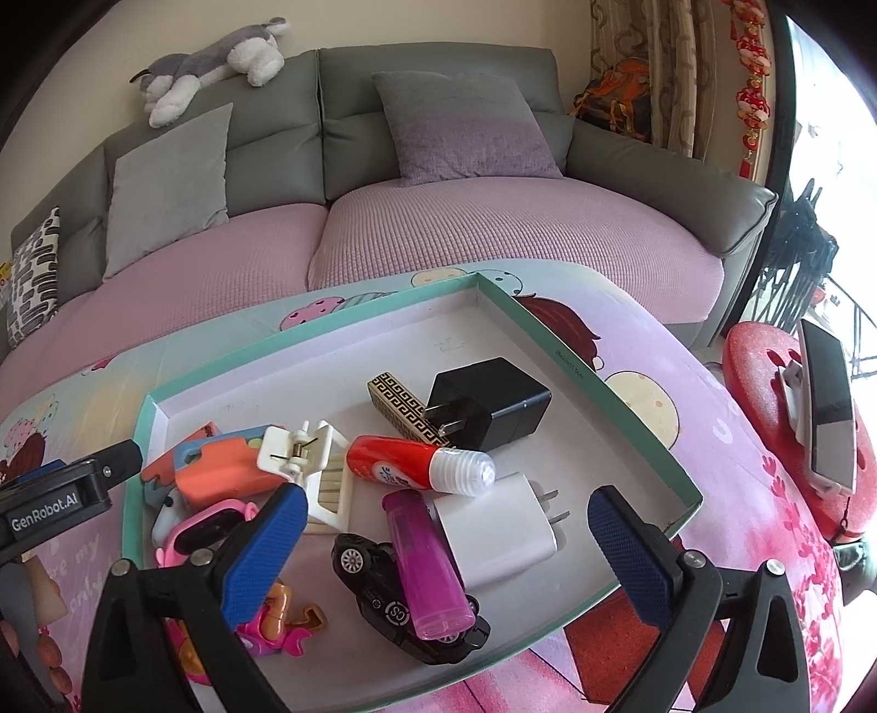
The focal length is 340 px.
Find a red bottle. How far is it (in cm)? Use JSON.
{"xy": [394, 461], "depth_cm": 14.5}
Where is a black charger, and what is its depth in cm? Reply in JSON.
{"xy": [488, 405], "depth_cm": 14.7}
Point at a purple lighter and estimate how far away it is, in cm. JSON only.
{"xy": [439, 610], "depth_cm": 9.1}
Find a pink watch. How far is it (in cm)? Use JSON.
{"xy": [211, 526], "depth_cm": 11.9}
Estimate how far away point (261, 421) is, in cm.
20.2
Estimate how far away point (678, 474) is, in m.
0.135
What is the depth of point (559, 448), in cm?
17.9
